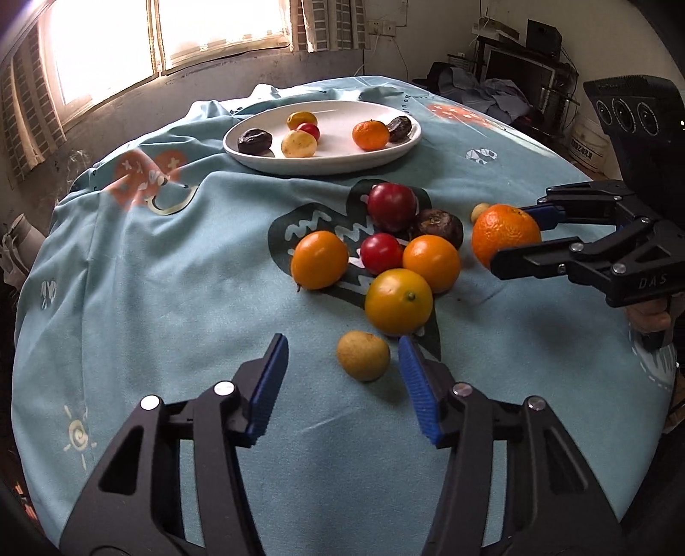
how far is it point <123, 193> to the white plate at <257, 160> about 18.5 cm
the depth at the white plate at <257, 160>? about 22.7 cm
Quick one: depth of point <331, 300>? about 16.9 cm
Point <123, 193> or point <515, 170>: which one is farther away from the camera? point <515, 170>
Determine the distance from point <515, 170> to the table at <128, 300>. about 45.1 cm
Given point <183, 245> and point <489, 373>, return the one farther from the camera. point <183, 245>
